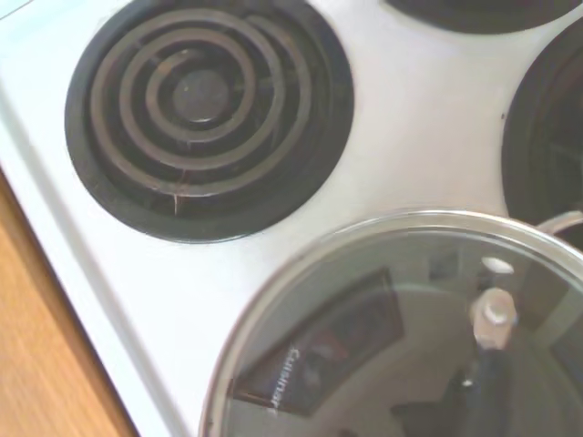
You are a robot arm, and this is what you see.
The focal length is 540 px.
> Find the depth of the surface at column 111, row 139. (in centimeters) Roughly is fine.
35 centimeters
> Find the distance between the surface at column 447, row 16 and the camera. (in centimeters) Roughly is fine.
37 centimeters
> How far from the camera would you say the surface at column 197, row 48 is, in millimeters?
366 millimeters
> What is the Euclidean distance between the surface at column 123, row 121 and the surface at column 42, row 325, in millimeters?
133 millimeters
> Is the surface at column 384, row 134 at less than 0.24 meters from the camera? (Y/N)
N
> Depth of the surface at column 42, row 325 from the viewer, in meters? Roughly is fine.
0.31 meters
